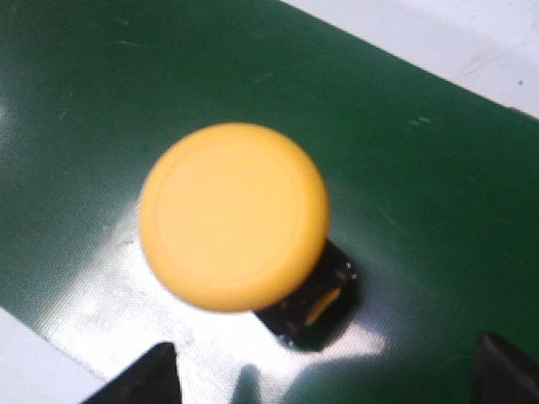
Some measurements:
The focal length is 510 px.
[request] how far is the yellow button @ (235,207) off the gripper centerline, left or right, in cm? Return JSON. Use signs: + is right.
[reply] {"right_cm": -2.0}
